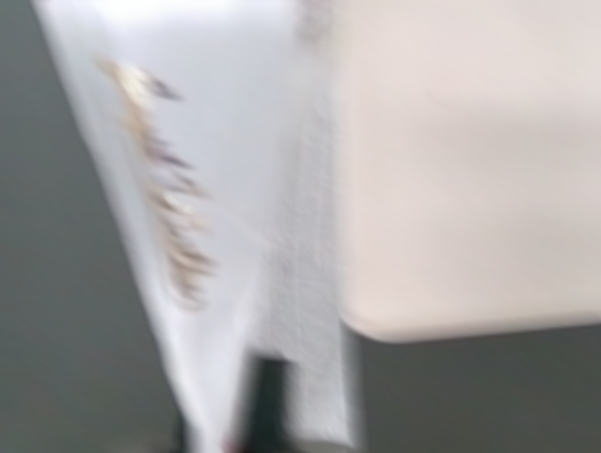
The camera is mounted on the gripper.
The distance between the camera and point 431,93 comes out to 18.6 inches.
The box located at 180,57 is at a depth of 4.5 inches.
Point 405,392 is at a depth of 20.7 inches.
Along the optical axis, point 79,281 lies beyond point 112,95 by 14.8 inches.
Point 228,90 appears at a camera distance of 4.6 inches.
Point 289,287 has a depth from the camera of 5.8 inches.
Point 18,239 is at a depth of 19.0 inches.
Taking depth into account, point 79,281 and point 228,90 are 15.5 inches apart.
